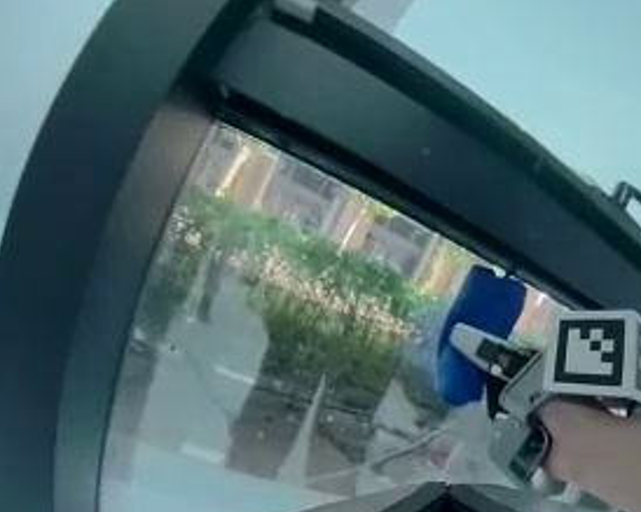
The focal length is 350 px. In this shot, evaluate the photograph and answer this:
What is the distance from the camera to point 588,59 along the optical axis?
337 mm

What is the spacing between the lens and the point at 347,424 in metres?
0.422

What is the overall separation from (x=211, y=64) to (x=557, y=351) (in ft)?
1.099

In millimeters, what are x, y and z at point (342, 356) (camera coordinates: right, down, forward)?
(23, 118, 410)

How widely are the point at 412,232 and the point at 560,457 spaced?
0.273 m

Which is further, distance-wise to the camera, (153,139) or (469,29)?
(469,29)

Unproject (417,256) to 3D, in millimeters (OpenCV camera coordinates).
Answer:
(108, -2, 393)

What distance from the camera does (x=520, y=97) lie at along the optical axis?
0.344 m

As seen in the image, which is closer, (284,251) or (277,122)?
(277,122)

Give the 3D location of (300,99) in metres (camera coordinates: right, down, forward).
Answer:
(-0.020, -0.123, 0.283)

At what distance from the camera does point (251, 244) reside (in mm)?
388

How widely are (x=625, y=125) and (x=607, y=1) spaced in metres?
0.180

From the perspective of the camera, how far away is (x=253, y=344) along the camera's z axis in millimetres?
402

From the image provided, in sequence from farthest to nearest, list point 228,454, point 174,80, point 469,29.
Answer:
point 228,454
point 469,29
point 174,80

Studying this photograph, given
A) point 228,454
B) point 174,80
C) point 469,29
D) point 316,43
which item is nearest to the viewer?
point 174,80

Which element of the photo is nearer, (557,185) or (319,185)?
(557,185)

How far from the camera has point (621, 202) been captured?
0.338 meters

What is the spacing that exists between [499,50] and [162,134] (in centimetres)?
34.2

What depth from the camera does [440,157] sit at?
0.294 meters

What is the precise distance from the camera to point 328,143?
0.303m

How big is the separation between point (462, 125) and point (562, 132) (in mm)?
168

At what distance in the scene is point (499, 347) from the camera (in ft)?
0.872

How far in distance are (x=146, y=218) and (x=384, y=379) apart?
310mm
